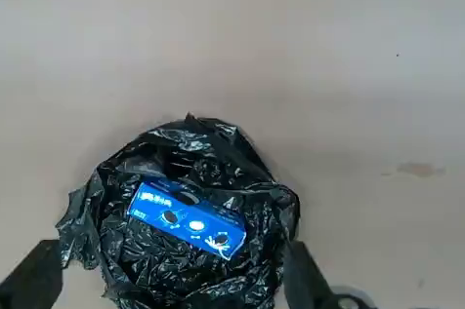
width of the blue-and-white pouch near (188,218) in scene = 6 cm.
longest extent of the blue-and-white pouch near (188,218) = 18 cm.
